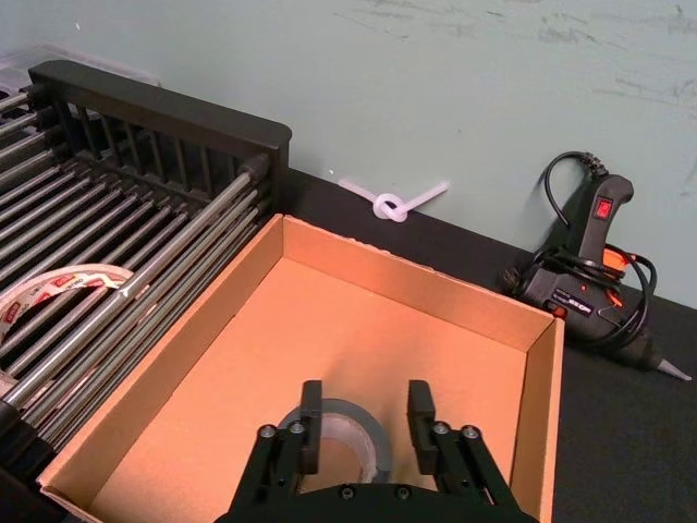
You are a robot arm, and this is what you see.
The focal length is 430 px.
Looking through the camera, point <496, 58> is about 28 centimeters away.
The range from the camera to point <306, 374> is 26 centimeters.
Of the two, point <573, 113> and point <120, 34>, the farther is point <120, 34>.
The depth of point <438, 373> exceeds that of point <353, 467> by 5 centimeters.
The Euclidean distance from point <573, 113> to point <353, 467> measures 26 centimeters.
